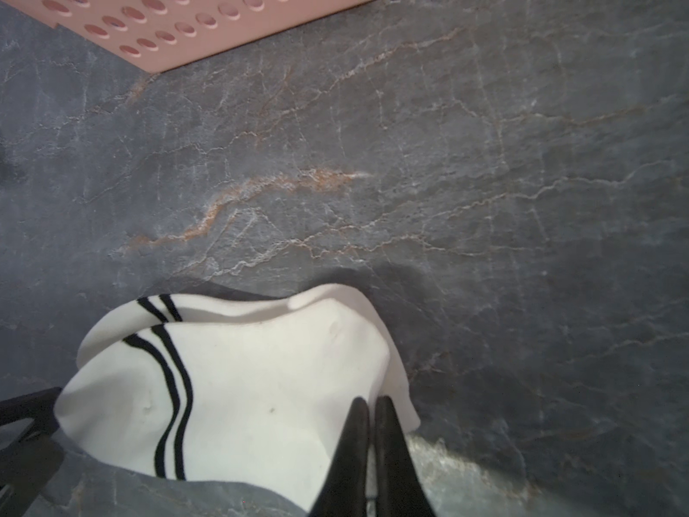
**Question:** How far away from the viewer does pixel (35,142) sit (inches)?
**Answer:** 10.3 in

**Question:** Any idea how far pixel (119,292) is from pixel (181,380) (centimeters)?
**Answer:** 8.9 cm

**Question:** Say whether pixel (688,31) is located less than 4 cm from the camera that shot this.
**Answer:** no

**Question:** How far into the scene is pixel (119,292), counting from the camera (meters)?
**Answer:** 0.206 m

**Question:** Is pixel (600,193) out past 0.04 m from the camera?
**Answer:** yes

